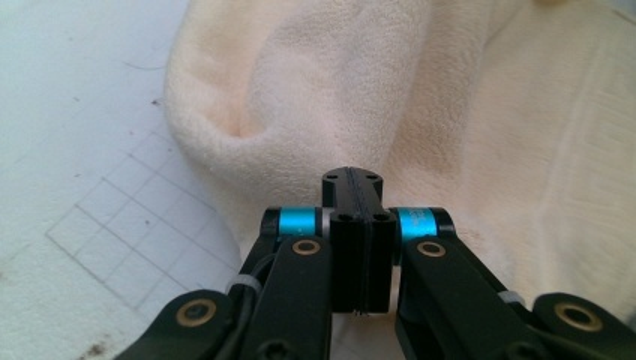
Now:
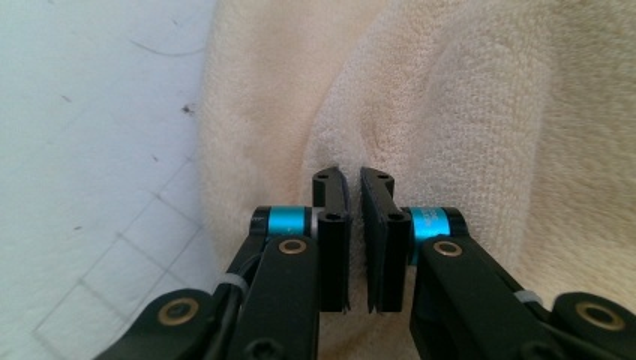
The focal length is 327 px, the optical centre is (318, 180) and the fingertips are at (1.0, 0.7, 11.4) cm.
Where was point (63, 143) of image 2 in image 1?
[72, 126]
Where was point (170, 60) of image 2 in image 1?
[147, 72]
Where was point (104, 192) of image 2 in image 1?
[95, 154]
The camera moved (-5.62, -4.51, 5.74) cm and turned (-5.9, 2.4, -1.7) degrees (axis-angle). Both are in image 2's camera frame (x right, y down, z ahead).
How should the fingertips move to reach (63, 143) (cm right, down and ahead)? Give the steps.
Same point in image 1: (72, 126)
Lens distortion: small
Corrected for the turn = (72, 126) rotated by (5.9, -2.4, 1.7) degrees = (46, 80)
Shift in y = 80 - 143 = -63 px
Pixels from centre = 80 - 180 = -100 px
Depth = (focal length * move down - pixels from centre * move ahead) / shift = (327 * (-4.51) - (-100) * 5.74) / (-63) = (-1474.77 - (-574)) / (-63) = -900.77 / (-63) = 14.3 cm
Right of the camera = (x - centre x) * depth / focal length = (63 - 318) * 14.3 / 327 = -11.2 cm
Down from the camera = (y - centre y) * depth / focal length = (143 - 180) * 14.3 / 327 = -1.6 cm
From the fingertips = (right, down, depth) - fingertips = (-11.2, -1.6, 14.3) - (1.0, 0.7, 11.4) = (-12.2, -2.3, 2.9) cm
If I closed now, would that point be between the fingertips? no
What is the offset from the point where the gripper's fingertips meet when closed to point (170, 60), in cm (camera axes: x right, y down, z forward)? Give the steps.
Same point in image 1: (147, 72)
Lens distortion: small
Corrected for the turn = (147, 72) rotated by (5.9, -2.4, 1.7) degrees = (125, 24)
Shift in x = 125 - 170 = -45 px
Pixels from centre = 125 - 318 = -193 px
Depth = (focal length * move right - pixels from centre * move ahead) / shift = (327 * (-5.62) - (-193) * 5.74) / (-45) = (-1837.74 - (-1107.82)) / (-45) = -729.92 / (-45) = 16.2 cm
Right of the camera = (x - centre x) * depth / focal length = (170 - 318) * 16.2 / 327 = -7.3 cm
Down from the camera = (y - centre y) * depth / focal length = (60 - 180) * 16.2 / 327 = -5.9 cm
From the fingertips = (right, down, depth) - fingertips = (-7.3, -5.9, 16.2) - (1.0, 0.7, 11.4) = (-8.3, -6.6, 4.8) cm
If I closed now, would that point be between the fingertips? no
